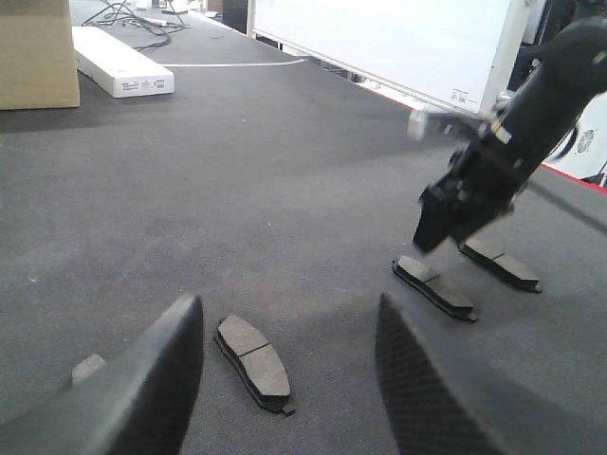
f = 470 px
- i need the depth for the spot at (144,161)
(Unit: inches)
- I'd estimate 29.9 inches.
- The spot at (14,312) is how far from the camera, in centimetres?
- It's 44.2 centimetres away.
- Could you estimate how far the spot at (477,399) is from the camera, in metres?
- Estimated at 0.074 metres.
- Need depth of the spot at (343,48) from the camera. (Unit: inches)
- Roughly 57.4 inches.
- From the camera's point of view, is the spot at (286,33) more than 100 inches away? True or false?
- false
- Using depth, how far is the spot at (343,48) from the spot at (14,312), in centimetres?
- 125.0 centimetres or so.
